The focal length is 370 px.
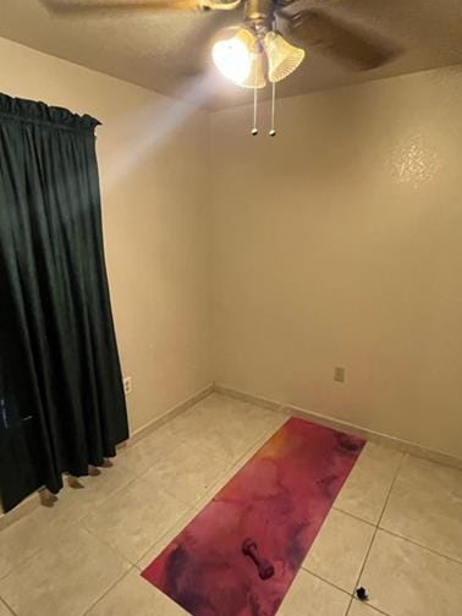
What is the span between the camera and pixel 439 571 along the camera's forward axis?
1596mm

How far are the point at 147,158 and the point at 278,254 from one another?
3.50ft

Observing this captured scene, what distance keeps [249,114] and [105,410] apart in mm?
2142

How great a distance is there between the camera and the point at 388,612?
1.42m

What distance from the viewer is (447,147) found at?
2011mm

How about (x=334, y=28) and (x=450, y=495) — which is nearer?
(x=334, y=28)

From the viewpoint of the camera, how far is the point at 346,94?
222 centimetres

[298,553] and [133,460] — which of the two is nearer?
[298,553]

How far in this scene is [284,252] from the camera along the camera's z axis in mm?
2617

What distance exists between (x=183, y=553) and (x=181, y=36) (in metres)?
2.23

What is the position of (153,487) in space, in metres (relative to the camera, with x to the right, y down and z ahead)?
(-0.44, 1.00, 2.06)

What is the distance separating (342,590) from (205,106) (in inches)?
113

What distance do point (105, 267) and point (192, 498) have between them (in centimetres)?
134

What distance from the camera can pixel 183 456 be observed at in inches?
91.5

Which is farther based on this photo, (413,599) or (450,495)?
(450,495)

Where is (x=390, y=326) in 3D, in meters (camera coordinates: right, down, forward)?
(0.97, 0.12, 2.33)

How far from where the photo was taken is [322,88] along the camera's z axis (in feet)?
7.41

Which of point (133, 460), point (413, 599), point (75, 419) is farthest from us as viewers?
point (133, 460)

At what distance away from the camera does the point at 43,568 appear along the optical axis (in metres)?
1.55

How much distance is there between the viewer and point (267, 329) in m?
2.80

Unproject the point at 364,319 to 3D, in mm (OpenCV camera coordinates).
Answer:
(839, 76, 2405)

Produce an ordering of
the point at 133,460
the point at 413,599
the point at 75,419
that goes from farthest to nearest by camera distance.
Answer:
the point at 133,460 > the point at 75,419 > the point at 413,599

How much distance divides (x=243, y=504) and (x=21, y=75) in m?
2.31
